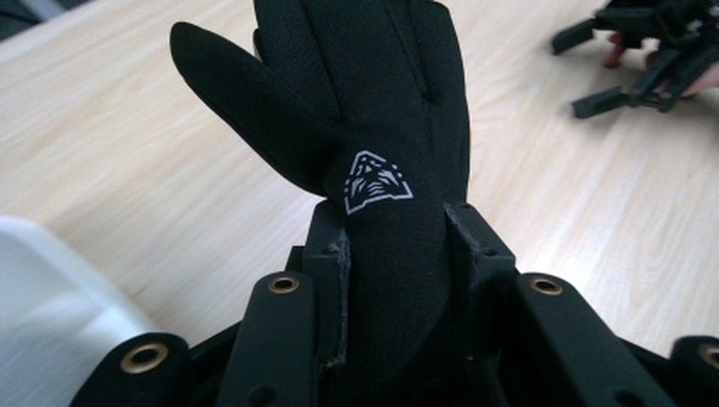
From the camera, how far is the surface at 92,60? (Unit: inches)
12.3 inches.
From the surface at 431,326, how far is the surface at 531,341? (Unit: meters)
0.020 meters.
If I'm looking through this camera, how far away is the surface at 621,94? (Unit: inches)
13.0 inches.
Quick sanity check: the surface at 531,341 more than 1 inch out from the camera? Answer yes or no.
Yes.
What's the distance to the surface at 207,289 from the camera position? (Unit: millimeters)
245 millimeters.
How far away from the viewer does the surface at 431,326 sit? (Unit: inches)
3.0 inches.
